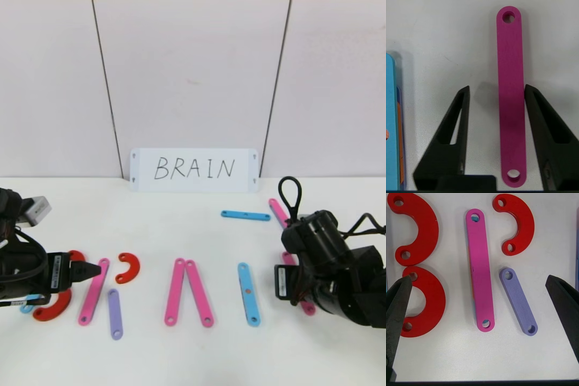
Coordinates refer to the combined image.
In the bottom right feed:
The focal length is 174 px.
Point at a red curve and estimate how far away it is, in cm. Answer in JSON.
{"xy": [522, 222], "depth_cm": 19.7}
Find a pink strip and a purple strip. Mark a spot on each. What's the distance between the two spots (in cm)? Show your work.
Pink strip: at (480, 271), depth ≈ 18.8 cm
Purple strip: at (517, 300), depth ≈ 20.1 cm
Difference across the image ≈ 5.5 cm
Depth difference = 20.1 − 18.8 = 1.3 cm
Straight-line distance = √(difference across the image² + depth difference²) = √(5.5² + 1.3²) = 5.7 cm
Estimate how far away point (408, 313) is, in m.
0.18
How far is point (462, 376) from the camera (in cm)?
19.6
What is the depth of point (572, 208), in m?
0.22
